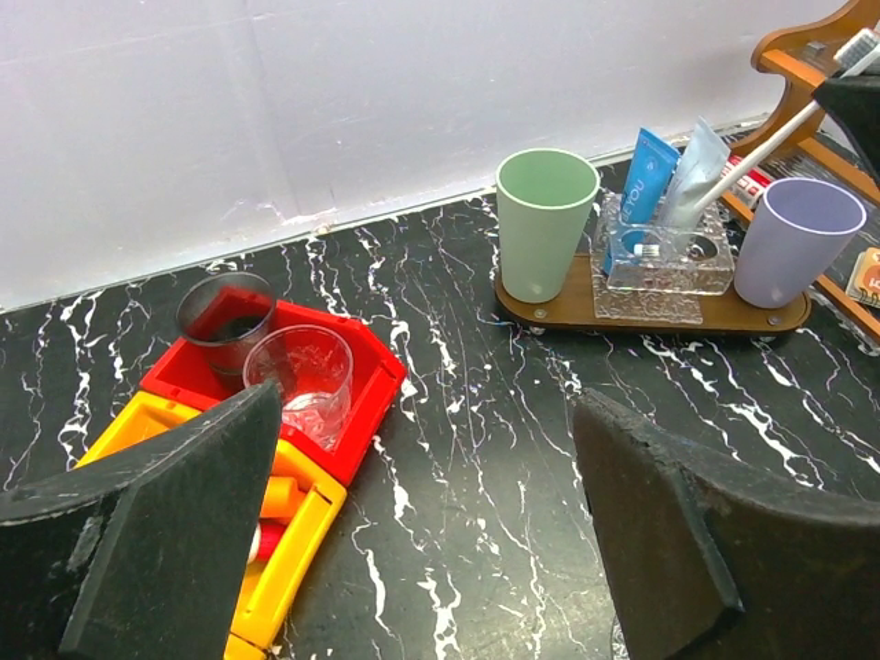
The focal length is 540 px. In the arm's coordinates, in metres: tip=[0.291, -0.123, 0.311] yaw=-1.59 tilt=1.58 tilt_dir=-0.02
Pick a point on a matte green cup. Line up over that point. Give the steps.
Matte green cup: at (547, 186)
Where the gripper would land: (438, 638)
Offset right in the image ~ 0.103 m
Offset up in the image ~ 0.348 m
Image right, in the arm's axes = (cos(yaw), sin(yaw)) = (cos(-1.59), sin(-1.59)) = (-0.019, -1.000)
Image up, in the arm's axes = (-sin(yaw), cos(yaw)) = (1.000, -0.019)
Move = offset right * image right + offset up * image up = 0.103 * (-0.019, -1.000) + 0.348 * (1.000, -0.019) = (0.346, -0.110) m
Goal = tip + move = (0.291, -0.123) + (0.346, -0.110) = (0.637, -0.233) m
Length of the move = sqrt(0.346**2 + (-0.110)**2) = 0.363 m
Already lined up (within 0.02 m)? 0.363 >= 0.02, so no
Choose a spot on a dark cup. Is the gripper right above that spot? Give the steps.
Dark cup: at (224, 315)
Where the gripper would land: (438, 638)
Offset right in the image ~ -0.190 m
Offset up in the image ~ 0.241 m
Image right, in the arm's axes = (cos(yaw), sin(yaw)) = (cos(-1.59), sin(-1.59)) = (-0.019, -1.000)
Image up, in the arm's axes = (-sin(yaw), cos(yaw)) = (1.000, -0.019)
Move = offset right * image right + offset up * image up = -0.190 * (-0.019, -1.000) + 0.241 * (1.000, -0.019) = (0.245, 0.185) m
Goal = tip + move = (0.291, -0.123) + (0.245, 0.185) = (0.536, 0.062) m
Length of the move = sqrt(0.245**2 + 0.185**2) = 0.307 m
Lined up (within 0.02 m)? 0.307 >= 0.02, so no
